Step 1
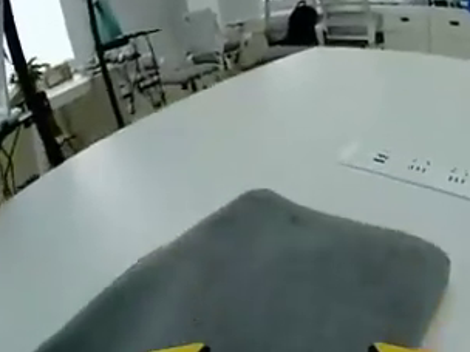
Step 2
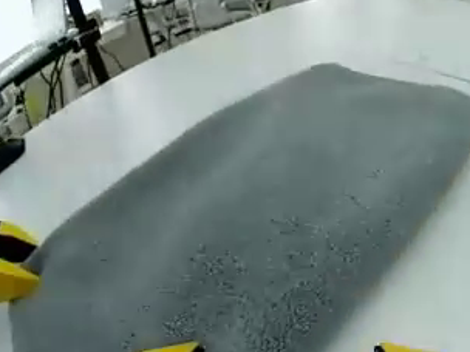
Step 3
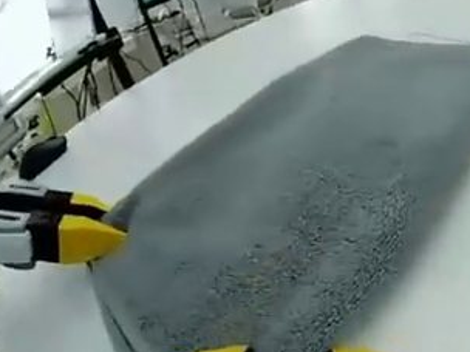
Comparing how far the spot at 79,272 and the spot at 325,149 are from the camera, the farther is the spot at 79,272.
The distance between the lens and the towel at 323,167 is 17.3 centimetres.
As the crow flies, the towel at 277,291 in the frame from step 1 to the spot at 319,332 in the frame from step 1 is 4.0 centimetres.
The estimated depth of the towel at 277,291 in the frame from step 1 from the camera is 18.6 centimetres.
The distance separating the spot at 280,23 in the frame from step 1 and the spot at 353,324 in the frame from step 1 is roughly 291.5 centimetres.
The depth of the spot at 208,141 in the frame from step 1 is 45.9 centimetres.
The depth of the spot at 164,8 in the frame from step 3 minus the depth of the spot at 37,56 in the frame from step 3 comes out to -137.5 centimetres.
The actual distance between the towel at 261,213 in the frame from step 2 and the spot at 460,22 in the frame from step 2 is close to 59.4 centimetres.
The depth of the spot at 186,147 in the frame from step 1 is 45.6 centimetres.
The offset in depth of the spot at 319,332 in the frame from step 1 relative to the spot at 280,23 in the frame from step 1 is -251.3 centimetres.
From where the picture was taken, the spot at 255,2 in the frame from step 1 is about 407.7 centimetres away.
